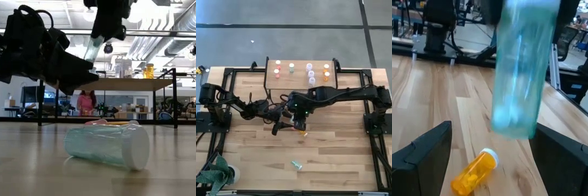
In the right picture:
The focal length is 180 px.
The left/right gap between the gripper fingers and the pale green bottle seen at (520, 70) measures 0.010 metres right.
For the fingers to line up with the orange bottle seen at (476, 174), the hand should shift 0.012 metres left.
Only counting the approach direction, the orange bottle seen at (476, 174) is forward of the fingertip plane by 0.066 metres.
